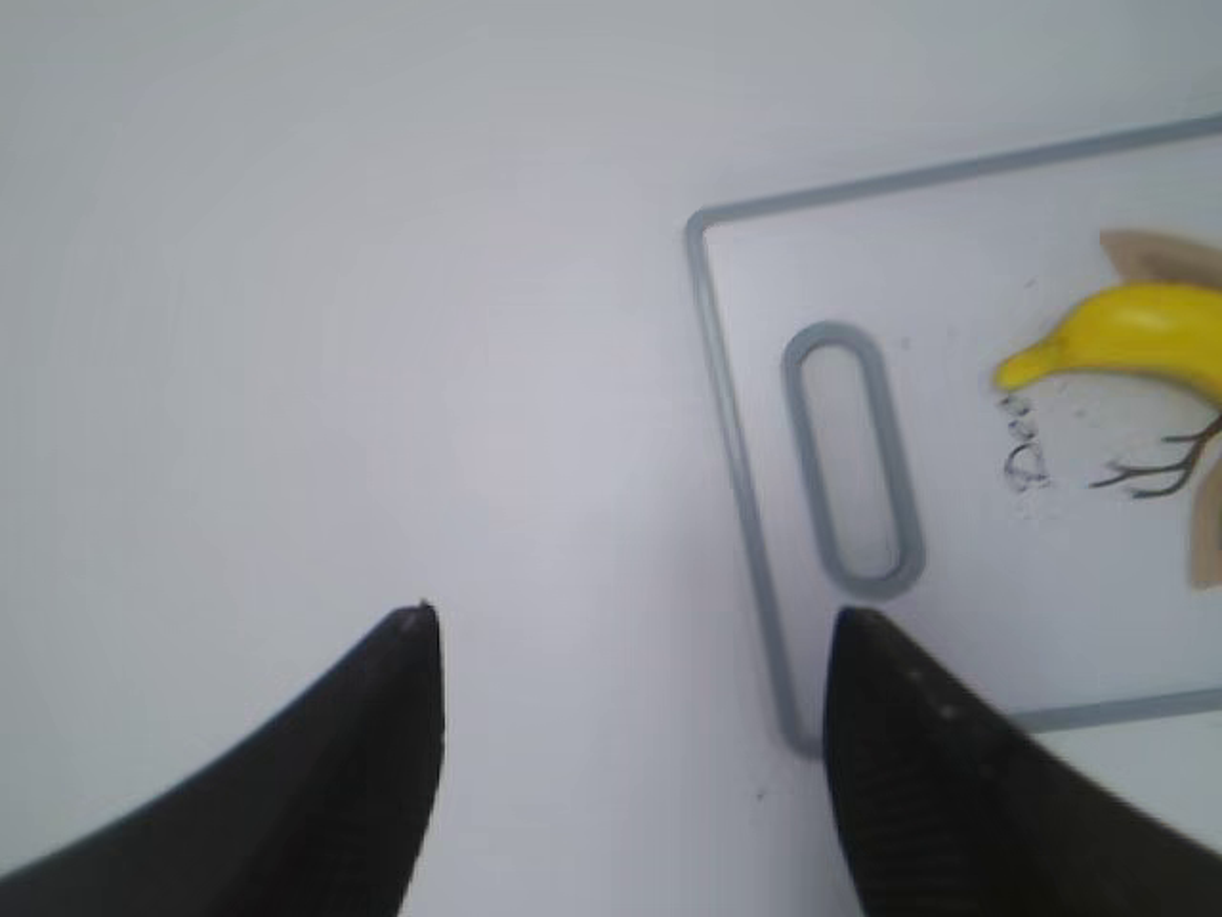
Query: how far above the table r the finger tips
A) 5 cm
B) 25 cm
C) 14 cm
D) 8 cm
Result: B
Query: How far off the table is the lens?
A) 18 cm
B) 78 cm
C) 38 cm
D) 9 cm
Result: C
